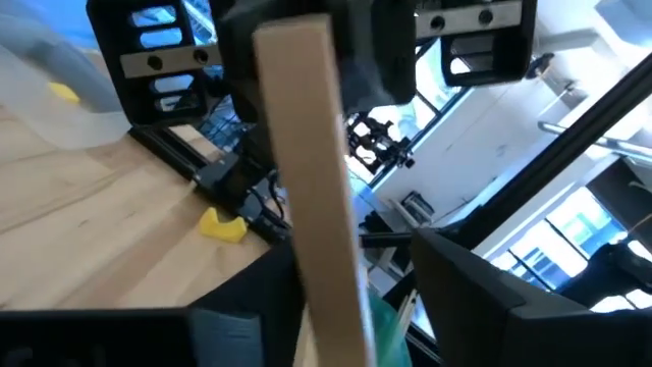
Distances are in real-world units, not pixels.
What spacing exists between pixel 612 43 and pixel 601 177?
1.686m

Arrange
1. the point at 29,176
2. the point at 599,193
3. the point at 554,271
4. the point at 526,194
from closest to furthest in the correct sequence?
the point at 29,176
the point at 526,194
the point at 599,193
the point at 554,271

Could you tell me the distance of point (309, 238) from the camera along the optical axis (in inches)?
2.74

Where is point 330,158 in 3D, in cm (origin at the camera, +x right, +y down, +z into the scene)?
(0.0, -0.5, 6.4)

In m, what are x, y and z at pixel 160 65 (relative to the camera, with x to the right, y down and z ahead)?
(-0.072, -0.052, 0.141)

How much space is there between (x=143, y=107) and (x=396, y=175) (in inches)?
185.84

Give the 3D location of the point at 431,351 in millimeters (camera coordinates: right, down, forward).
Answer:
(210, 338, 675)

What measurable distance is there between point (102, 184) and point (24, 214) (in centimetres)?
10.3

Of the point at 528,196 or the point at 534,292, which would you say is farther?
the point at 528,196

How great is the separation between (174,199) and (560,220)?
5.135m

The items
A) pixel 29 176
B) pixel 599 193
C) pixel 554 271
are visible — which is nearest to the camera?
pixel 29 176

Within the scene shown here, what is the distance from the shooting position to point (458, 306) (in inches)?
2.91

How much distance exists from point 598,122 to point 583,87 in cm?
468.7

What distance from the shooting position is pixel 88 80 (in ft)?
1.631

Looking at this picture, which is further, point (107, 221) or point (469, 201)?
point (469, 201)

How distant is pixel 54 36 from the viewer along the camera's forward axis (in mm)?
488

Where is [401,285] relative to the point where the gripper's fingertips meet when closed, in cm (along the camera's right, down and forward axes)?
(12.4, 16.4, 49.9)

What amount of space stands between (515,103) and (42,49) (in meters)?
4.866

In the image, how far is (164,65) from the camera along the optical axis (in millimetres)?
139

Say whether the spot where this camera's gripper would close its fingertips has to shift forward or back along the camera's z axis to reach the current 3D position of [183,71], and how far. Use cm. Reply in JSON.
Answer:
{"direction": "forward", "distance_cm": 3.5}

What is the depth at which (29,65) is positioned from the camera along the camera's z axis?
48.3cm

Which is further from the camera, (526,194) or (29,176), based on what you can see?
(526,194)

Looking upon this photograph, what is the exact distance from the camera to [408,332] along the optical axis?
66.7cm

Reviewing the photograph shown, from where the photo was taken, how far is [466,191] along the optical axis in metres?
4.634

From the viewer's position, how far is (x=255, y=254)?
0.534 metres

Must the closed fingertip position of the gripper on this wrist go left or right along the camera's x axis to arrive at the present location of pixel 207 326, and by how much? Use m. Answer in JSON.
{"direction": "left", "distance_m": 0.024}

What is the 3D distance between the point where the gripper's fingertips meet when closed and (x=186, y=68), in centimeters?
10.4
